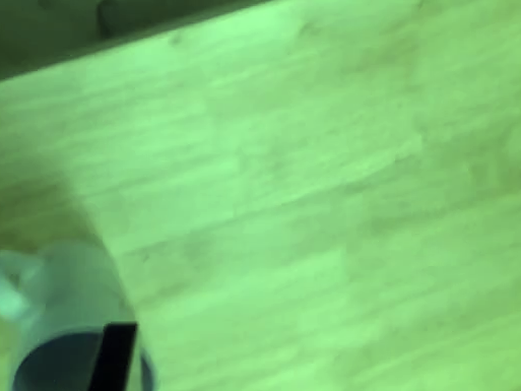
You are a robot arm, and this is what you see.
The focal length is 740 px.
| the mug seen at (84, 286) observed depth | 17.0 inches. |
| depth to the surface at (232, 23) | 18.8 inches. |
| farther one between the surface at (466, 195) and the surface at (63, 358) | The surface at (466, 195). |
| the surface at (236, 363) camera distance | 23.0 inches. |
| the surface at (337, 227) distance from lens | 22.0 inches. |
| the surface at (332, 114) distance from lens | 20.5 inches. |
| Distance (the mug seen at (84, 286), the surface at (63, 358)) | 2.2 inches. |
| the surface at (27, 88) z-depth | 17.9 inches. |
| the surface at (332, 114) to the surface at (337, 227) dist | 3.5 inches. |
